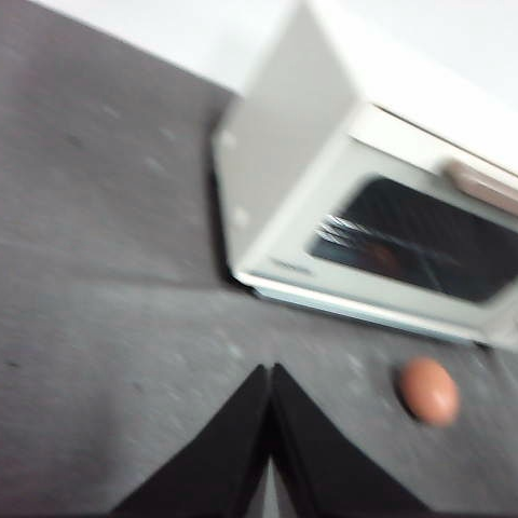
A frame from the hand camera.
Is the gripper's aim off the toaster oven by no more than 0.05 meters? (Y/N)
N.
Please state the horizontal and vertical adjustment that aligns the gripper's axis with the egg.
Right: 0.136 meters; down: 0.183 meters.
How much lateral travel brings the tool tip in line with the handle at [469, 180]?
Right: 0.130 meters.
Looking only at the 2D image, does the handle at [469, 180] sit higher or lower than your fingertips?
Higher.
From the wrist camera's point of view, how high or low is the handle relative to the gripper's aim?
Up: 0.006 meters.
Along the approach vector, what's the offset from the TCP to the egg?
0.254 meters.
